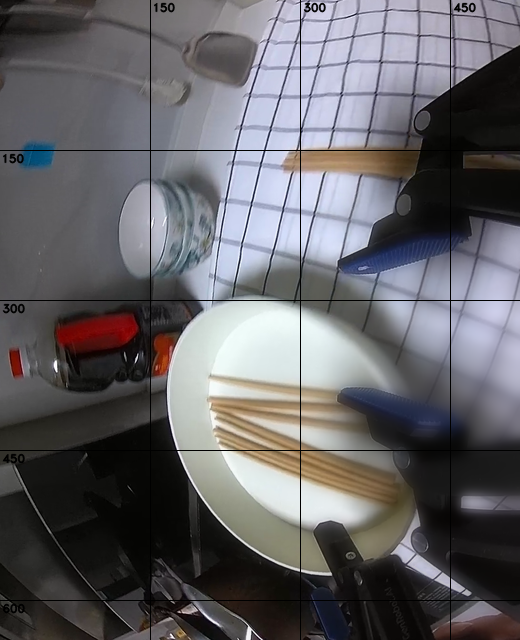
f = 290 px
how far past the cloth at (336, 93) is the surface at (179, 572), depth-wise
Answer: 495 mm
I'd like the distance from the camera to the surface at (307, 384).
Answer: 267 mm
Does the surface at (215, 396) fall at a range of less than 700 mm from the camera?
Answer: Yes
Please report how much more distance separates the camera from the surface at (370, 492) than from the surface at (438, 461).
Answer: 169 mm
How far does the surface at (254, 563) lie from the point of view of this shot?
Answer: 291 mm
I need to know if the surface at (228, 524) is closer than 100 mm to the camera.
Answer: No
